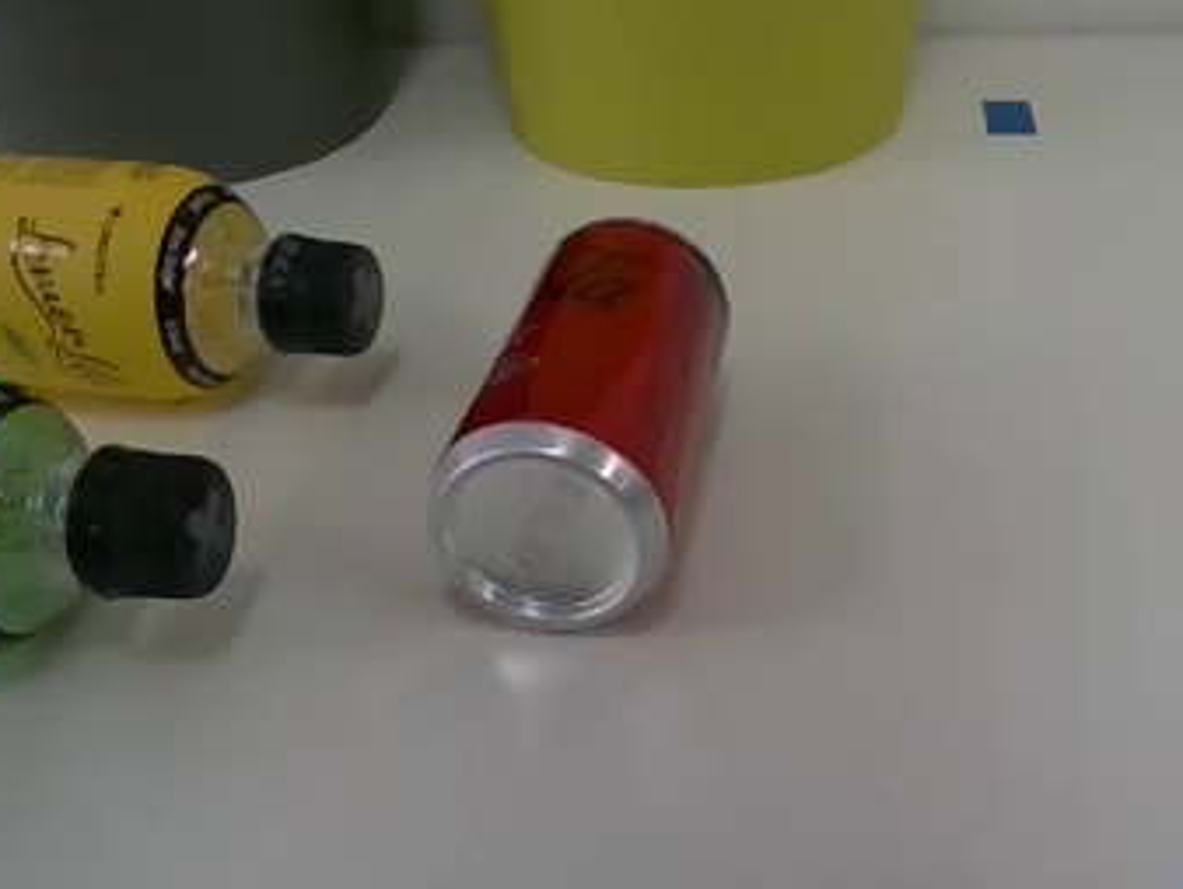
Q1. I'd like to know the width of the red can. [centimeters] Just the number.
A1. 4.9

Q2. Range to the red can in centimeters? Just the number.
A2. 27.2

